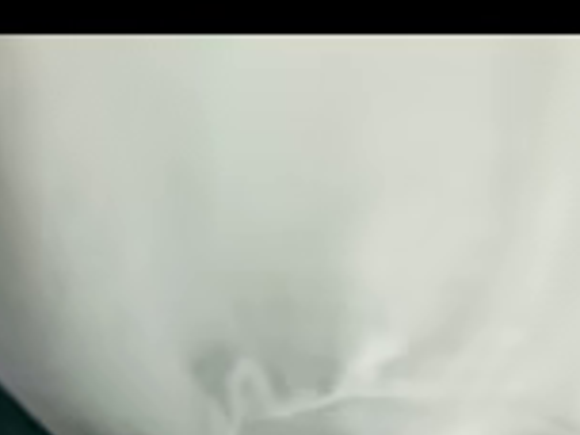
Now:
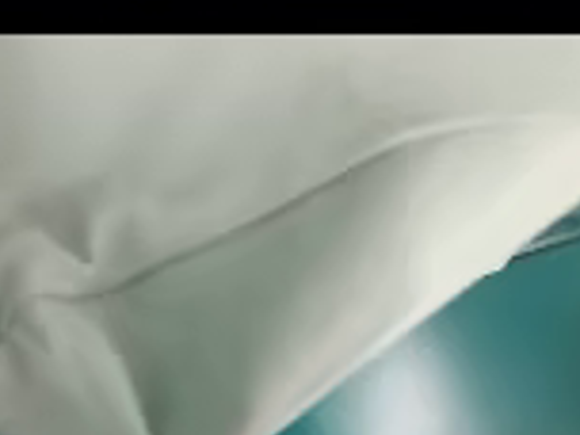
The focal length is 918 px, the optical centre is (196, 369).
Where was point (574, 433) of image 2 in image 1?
out of view
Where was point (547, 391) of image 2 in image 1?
out of view
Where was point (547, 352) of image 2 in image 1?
out of view
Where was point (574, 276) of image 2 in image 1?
out of view
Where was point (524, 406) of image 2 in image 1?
out of view
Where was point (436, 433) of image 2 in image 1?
out of view
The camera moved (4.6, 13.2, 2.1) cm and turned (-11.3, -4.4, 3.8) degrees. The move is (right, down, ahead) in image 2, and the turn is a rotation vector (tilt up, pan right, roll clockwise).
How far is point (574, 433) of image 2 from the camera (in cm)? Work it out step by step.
Same point in image 1: out of view, so can't triangulate
Depth by eye: about 43.8 cm
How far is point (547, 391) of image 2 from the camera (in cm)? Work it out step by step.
Same point in image 1: out of view, so can't triangulate
Depth by eye: about 41.3 cm
